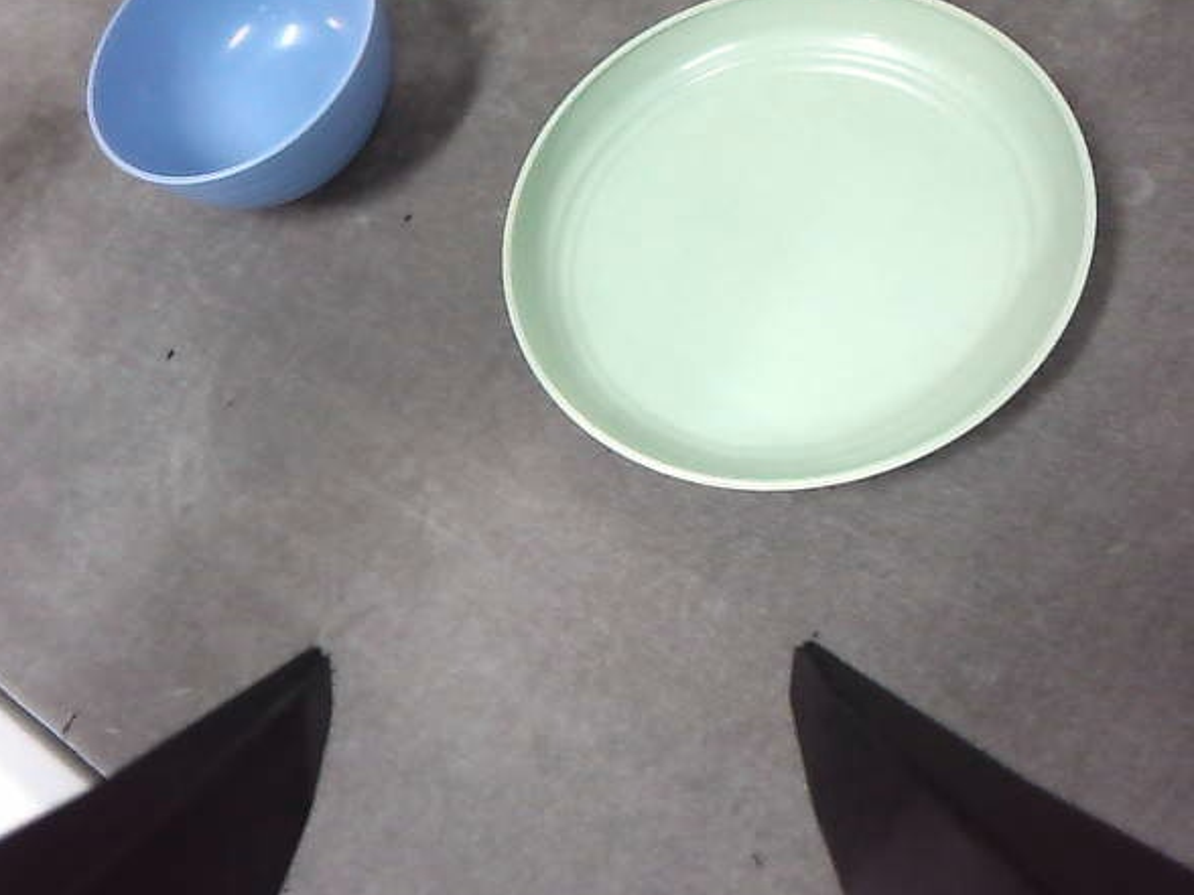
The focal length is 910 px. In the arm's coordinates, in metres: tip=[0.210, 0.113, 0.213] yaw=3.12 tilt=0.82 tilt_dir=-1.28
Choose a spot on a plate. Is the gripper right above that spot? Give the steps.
Plate: at (799, 224)
Where the gripper would land: (745, 772)
Offset right in the picture ~ 0.035 m
Offset up in the picture ~ 0.193 m
Picture right, in the arm's axes = (cos(yaw), sin(yaw)) = (cos(3.12), sin(3.12)) = (-1.000, 0.022)
Picture up, in the arm's axes = (-sin(yaw), cos(yaw)) = (-0.022, -1.000)
Move = offset right * picture right + offset up * picture up = 0.035 * (-1.000, 0.022) + 0.193 * (-0.022, -1.000) = (-0.039, -0.192) m
Target = tip + move = (0.210, 0.113) + (-0.039, -0.192) = (0.171, -0.079) m
Length of the move = sqrt((-0.039)**2 + (-0.192)**2) = 0.196 m
Lined up (within 0.02 m)? 0.196 >= 0.02, so no
